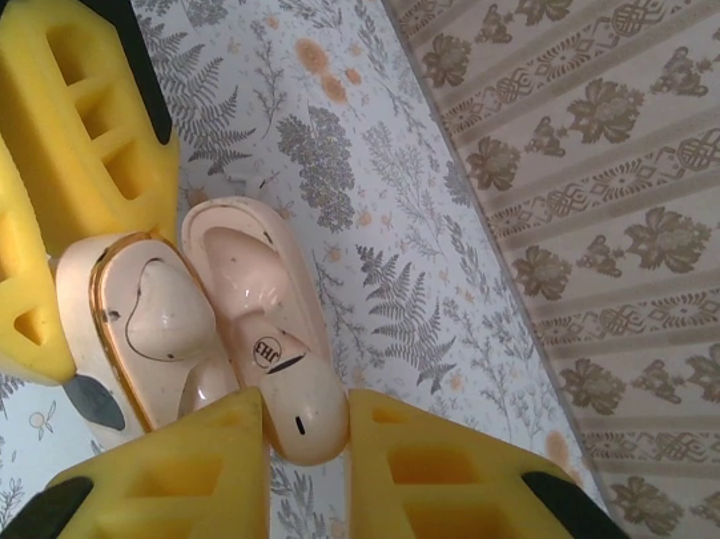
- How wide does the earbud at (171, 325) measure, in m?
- 0.015 meters
